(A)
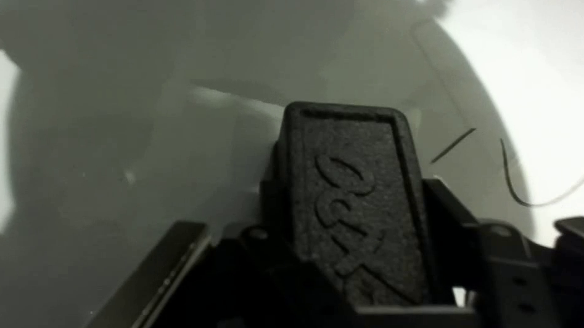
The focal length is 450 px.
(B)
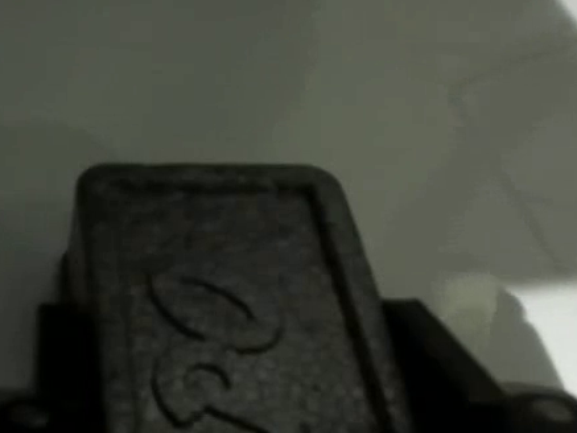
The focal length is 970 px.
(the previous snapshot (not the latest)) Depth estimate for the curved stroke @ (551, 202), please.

approx. 23.1 cm

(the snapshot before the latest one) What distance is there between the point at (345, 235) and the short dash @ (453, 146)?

approx. 11.7 cm

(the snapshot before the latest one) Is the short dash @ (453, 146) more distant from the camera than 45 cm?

no

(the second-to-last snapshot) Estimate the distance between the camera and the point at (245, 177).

approx. 18.9 cm

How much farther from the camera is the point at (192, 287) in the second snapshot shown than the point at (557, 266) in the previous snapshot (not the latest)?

3.7 cm

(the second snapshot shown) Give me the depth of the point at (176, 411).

approx. 13.9 cm

